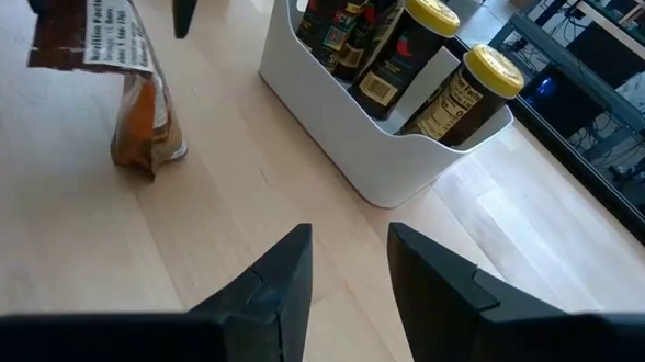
Prompt: The packet at pixel (92, 40): lateral and vertical shift needed to align the TCP? I need it in cm. Tell me briefly.
Response: 10.0 cm left and 5.8 cm up should do it.

Prompt: Project the fingertip-to-packet at pixel (92, 40) vector onto the approach axis: how long is it? I need it in cm. Tell me briefly.
Response: Around 5.3 cm to go.

